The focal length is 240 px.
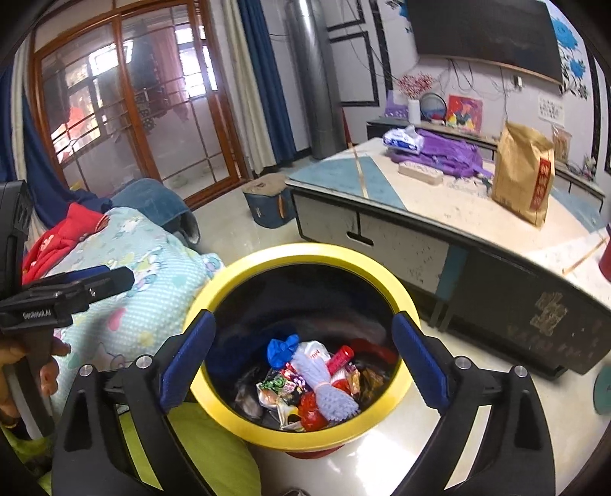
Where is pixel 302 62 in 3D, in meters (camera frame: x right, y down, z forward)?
(-0.010, -1.763, 1.671)

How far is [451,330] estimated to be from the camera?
2.160 feet

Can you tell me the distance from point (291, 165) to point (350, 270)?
216.3 cm

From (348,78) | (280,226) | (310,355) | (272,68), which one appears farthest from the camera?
(348,78)

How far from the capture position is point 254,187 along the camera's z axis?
135.5cm

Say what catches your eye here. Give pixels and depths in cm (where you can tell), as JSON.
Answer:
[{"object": "light blue cartoon blanket", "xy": [145, 274], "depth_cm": 27.0}, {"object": "red tube", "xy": [339, 358], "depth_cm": 38.9}, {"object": "low table", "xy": [439, 237], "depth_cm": 50.8}, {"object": "blue glove", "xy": [282, 349], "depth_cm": 41.8}, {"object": "brown paper bag", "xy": [522, 175]}]

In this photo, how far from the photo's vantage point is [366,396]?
1.068 feet

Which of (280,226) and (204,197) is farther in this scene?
(204,197)

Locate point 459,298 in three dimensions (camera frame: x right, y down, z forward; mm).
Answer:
(436, 133, 541)

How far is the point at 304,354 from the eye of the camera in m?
0.427

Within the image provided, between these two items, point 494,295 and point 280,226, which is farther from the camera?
point 280,226

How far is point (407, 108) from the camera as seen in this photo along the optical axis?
156.8 centimetres

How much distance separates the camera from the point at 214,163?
6.671ft

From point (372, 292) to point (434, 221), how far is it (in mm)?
320

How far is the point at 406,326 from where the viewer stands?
0.316 ft

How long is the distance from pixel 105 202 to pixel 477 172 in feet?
6.357

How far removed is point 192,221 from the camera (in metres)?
1.046

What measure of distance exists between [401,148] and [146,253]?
88.8 centimetres
